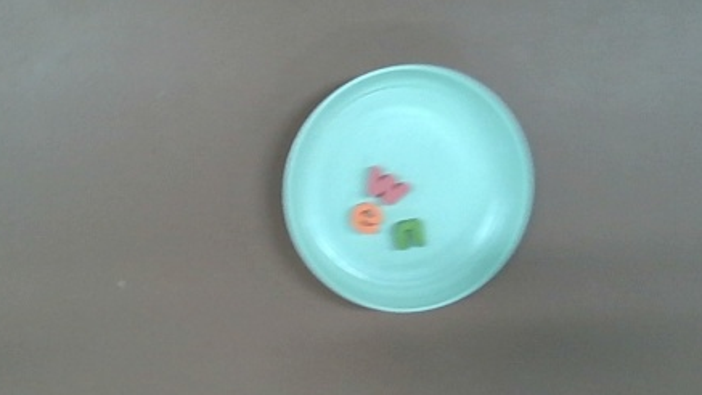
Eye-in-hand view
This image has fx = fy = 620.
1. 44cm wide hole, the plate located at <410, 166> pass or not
Yep.
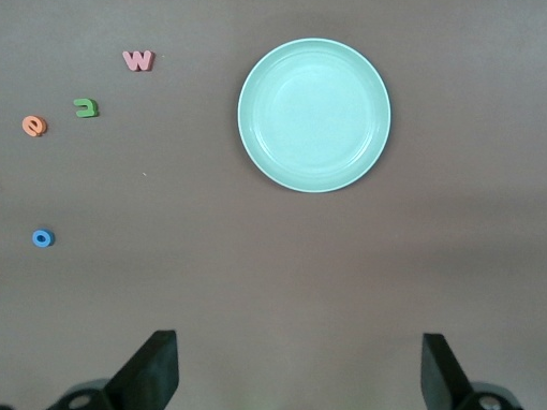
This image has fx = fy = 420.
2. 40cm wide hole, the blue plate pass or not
Yep.
